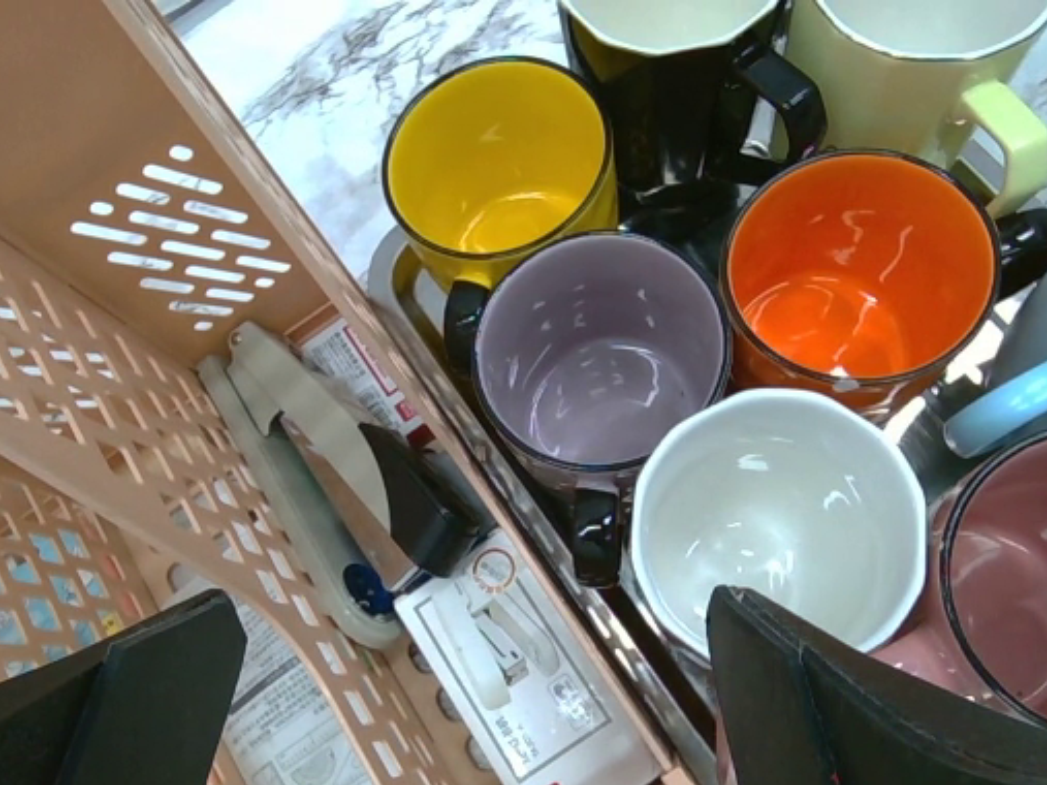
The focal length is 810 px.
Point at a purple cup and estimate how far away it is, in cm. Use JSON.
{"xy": [601, 350], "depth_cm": 35.3}
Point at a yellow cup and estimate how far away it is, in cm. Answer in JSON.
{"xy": [500, 149], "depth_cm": 35.0}
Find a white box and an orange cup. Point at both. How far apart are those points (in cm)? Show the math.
White box: pixel (566, 752), depth ≈ 29.3 cm
Orange cup: pixel (860, 273), depth ≈ 32.8 cm
Difference across the image ≈ 22.1 cm
Depth difference = 32.8 − 29.3 = 3.5 cm
Straight-line distance = √(difference across the image² + depth difference²) = √(22.1² + 3.5²) = 22.4 cm
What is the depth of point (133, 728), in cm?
10.8
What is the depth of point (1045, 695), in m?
0.29
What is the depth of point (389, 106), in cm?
42.2
